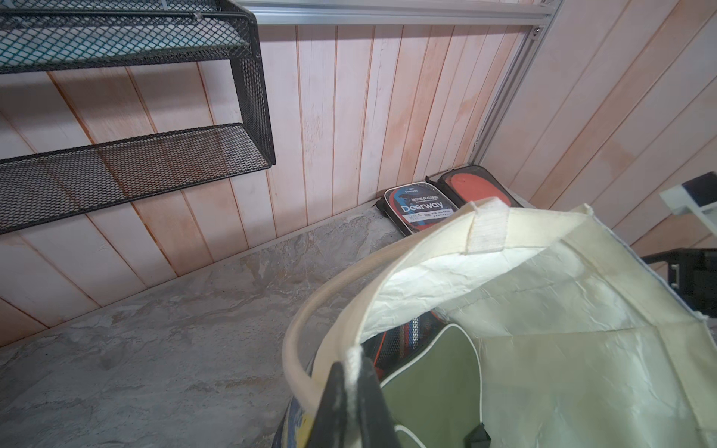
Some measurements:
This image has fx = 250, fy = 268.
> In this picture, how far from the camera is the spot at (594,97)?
56.5 cm
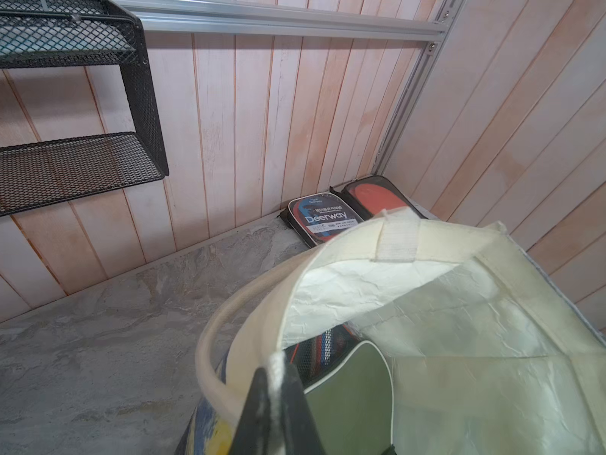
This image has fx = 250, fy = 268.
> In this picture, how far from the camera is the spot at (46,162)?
25.5 cm
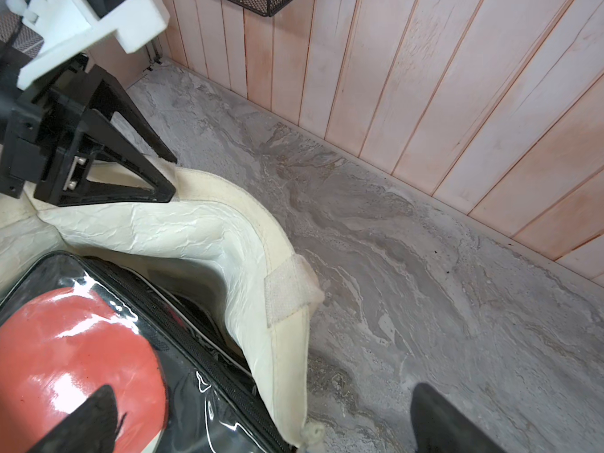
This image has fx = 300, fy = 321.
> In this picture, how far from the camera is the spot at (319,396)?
38.8 cm
